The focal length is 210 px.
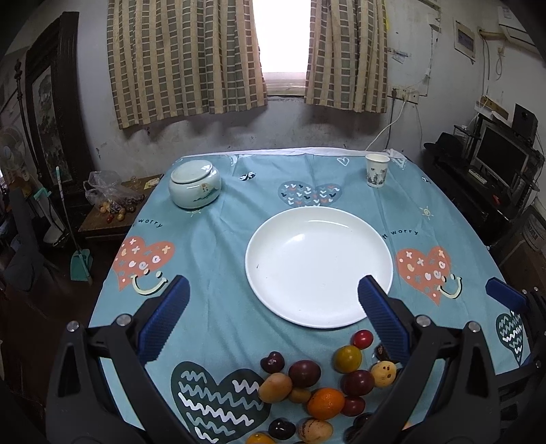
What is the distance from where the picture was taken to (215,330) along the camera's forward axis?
0.883 ft

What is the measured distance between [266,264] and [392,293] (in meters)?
0.230

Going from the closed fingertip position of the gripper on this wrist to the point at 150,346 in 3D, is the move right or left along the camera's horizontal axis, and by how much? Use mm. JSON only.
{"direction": "left", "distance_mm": 48}

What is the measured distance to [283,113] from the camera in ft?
3.434

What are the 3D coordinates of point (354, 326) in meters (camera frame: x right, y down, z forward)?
(0.124, 0.165, 0.268)

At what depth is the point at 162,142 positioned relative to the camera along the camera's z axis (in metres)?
1.088

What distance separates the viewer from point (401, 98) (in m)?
0.940

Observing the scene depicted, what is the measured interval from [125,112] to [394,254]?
4.504ft

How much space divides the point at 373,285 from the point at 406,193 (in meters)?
0.544

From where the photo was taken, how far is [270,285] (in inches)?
12.84

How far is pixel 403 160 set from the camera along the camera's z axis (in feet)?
2.149

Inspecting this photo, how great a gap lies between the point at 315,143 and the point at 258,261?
994 millimetres

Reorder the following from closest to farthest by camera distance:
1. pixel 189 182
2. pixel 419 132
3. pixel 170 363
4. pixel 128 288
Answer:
1. pixel 170 363
2. pixel 128 288
3. pixel 189 182
4. pixel 419 132

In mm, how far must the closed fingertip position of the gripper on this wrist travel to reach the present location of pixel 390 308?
76

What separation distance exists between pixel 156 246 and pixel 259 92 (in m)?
0.885

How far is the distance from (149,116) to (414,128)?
5.231ft

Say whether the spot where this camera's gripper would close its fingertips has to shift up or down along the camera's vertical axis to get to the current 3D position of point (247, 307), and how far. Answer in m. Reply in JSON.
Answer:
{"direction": "down", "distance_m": 0.105}

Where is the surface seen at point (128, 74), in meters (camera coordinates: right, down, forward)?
(-0.790, -0.775, 0.737)

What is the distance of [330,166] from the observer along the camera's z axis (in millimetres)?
625

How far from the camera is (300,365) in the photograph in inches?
8.16

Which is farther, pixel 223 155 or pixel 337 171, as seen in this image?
pixel 223 155

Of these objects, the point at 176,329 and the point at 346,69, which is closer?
the point at 176,329

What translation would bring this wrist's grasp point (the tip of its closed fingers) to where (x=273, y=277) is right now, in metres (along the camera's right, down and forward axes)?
(0.002, 0.066, 0.208)

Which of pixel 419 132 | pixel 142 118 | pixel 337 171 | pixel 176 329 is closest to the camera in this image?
pixel 176 329

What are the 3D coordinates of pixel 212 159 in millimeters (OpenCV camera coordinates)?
(-206, -195, 681)

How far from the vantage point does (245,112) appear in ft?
3.393

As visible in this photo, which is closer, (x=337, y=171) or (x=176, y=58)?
(x=337, y=171)
